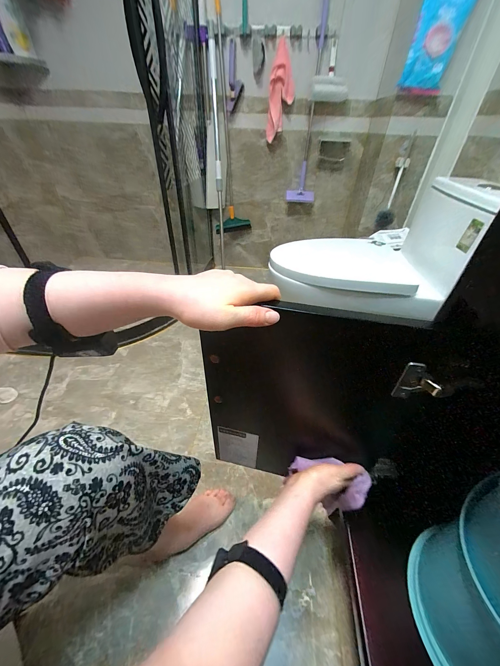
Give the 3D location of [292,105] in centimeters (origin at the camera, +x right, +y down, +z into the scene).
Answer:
(19.5, -104.2, 117.5)

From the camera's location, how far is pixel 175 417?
903 mm

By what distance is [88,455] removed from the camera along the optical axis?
29.9cm

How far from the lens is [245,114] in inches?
46.14

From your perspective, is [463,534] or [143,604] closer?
[463,534]

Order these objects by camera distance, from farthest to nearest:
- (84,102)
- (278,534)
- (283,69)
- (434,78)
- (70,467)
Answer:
(84,102) → (283,69) → (434,78) → (278,534) → (70,467)

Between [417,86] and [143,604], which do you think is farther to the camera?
[417,86]

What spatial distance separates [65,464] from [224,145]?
1413 mm

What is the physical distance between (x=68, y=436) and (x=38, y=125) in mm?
1940

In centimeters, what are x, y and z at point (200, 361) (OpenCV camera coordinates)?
(-21.5, 12.5, 112.2)

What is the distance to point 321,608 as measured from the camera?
551mm

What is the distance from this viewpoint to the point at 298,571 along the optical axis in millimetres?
586

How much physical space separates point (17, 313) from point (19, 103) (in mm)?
1877

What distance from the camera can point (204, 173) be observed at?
1373mm

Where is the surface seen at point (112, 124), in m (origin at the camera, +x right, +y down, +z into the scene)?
(-0.761, -1.158, 1.422)

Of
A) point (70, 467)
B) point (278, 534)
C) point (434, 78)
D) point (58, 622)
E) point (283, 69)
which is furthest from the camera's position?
point (283, 69)

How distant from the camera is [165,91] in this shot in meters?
1.05

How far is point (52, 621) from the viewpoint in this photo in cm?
52.4

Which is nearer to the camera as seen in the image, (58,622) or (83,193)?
(58,622)

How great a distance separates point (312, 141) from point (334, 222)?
0.44 m

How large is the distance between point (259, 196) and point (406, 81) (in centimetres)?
78.2

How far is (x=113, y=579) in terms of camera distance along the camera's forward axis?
57.6 cm

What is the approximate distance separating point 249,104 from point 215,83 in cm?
16.0
